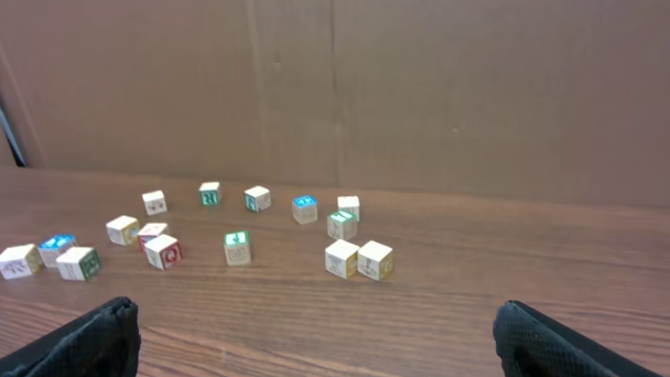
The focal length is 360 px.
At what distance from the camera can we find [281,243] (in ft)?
1.594

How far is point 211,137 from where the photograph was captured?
2.284ft

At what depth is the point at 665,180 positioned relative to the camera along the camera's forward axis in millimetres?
522

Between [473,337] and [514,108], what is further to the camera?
[514,108]

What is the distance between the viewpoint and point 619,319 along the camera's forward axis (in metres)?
0.342

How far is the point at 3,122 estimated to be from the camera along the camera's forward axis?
34.55 inches

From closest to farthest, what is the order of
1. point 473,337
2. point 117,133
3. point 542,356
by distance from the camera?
point 542,356, point 473,337, point 117,133

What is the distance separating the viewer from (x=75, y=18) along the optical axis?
27.16 inches

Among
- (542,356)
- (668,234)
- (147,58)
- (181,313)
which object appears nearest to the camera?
(542,356)

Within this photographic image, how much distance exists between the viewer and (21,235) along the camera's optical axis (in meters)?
0.535

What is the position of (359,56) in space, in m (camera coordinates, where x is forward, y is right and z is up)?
(0.560, 0.039, 0.206)

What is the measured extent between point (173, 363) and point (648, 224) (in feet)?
2.010

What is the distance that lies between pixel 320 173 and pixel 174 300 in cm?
34.3

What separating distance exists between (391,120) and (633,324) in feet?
1.277

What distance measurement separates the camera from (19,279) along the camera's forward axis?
1.414 ft

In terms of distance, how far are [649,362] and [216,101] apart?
0.673 meters

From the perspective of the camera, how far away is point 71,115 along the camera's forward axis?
2.607 ft

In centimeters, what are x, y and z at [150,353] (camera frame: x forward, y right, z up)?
(32.2, -17.0, -15.2)

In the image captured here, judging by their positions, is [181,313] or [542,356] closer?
[542,356]

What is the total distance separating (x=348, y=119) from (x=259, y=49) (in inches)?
7.58

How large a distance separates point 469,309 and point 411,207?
0.227m

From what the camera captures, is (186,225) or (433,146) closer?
(186,225)

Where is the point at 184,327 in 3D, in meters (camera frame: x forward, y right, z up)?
(0.349, -0.150, -0.139)
